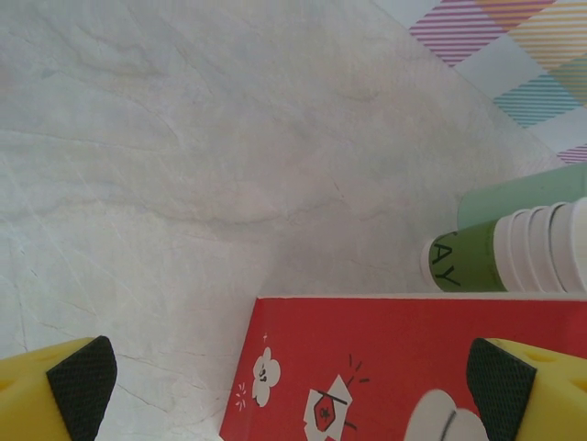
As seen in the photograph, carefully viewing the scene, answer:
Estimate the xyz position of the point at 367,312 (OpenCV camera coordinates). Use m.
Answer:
(0.039, 0.045, 0.178)

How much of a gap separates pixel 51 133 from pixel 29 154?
0.069 feet

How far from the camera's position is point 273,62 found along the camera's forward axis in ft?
1.175

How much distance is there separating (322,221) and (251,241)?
77 mm

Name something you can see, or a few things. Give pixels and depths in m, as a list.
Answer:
- pale green holder [524,193]: 0.390 m

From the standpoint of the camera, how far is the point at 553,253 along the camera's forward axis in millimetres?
277

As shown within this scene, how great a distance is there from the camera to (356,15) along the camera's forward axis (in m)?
0.427

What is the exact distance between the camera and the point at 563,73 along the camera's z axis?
18.24 inches

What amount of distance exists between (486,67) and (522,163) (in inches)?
6.37

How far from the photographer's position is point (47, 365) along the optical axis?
0.074 m

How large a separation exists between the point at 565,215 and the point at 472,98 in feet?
0.962

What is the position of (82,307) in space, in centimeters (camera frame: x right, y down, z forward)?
(-14.2, 5.9, 24.6)

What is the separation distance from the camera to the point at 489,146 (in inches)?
20.12

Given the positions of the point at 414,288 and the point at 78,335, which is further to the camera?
the point at 414,288

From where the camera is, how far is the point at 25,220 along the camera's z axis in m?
0.239

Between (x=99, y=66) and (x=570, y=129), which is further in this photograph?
(x=570, y=129)

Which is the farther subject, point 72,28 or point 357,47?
point 357,47

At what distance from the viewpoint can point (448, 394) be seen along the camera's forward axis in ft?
0.415
